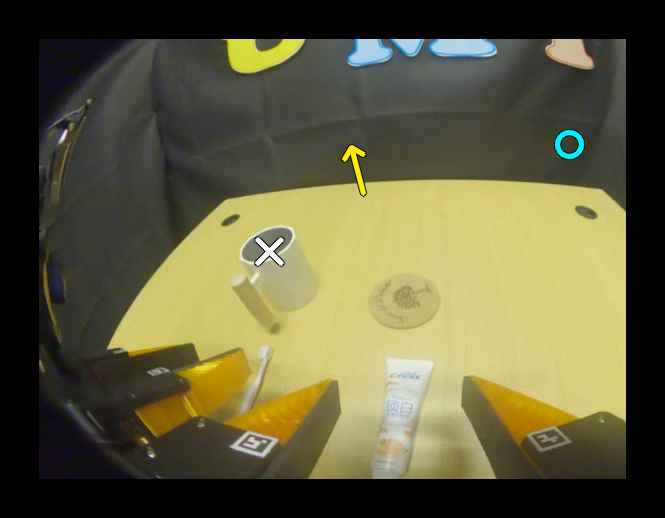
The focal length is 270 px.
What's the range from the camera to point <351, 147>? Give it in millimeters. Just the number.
649
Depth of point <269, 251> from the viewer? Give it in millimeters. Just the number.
338
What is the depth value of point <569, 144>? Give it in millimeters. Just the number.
381
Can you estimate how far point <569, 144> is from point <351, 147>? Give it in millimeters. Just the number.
587
